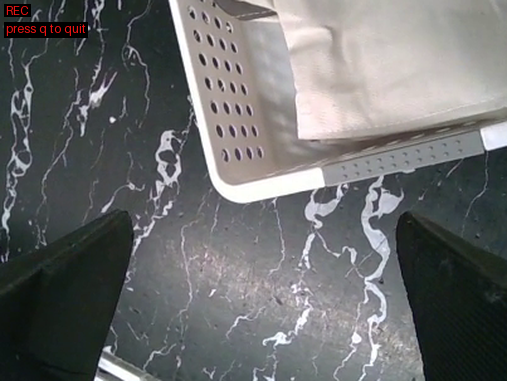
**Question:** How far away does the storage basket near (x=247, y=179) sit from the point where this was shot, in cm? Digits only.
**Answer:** 29.7

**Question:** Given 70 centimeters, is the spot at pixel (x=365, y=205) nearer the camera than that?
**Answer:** Yes

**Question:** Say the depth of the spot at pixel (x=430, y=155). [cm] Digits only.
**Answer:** 23.5

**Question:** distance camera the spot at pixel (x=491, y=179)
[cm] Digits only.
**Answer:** 30.1

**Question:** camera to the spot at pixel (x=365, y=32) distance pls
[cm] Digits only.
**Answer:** 27.1

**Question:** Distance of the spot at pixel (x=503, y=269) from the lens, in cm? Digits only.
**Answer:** 9.5

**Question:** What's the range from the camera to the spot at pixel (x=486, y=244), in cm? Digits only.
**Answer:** 30.6

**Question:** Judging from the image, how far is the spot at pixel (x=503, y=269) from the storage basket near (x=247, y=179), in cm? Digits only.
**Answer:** 21.0

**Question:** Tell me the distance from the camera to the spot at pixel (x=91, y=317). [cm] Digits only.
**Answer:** 11.8

